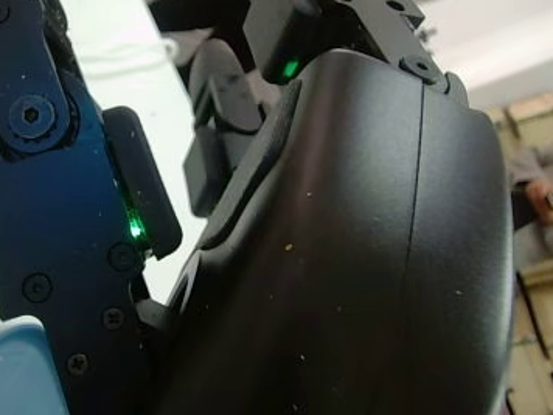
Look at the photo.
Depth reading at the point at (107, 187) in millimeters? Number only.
68
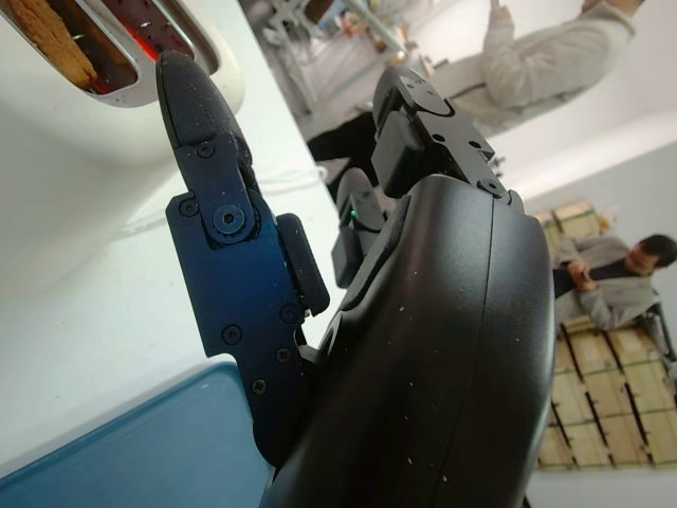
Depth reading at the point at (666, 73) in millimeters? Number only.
2466
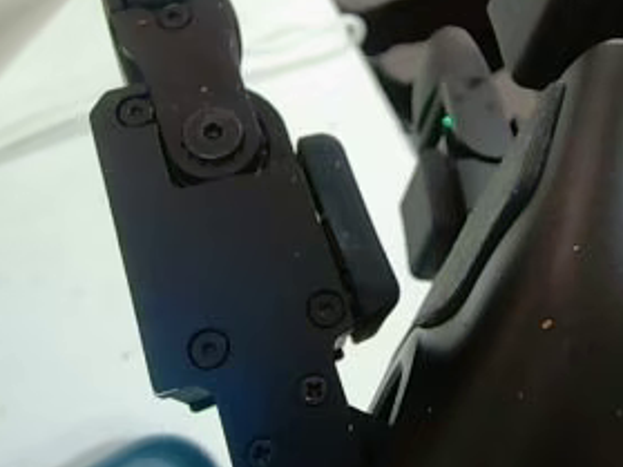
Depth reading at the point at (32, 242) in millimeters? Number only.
301
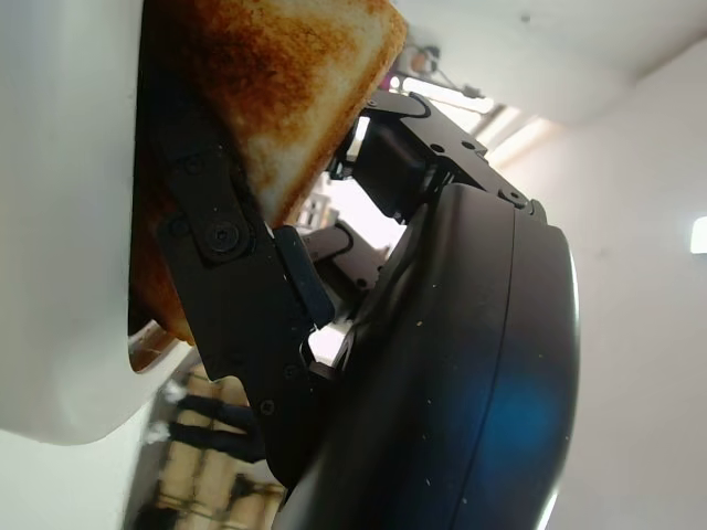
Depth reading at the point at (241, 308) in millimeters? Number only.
71
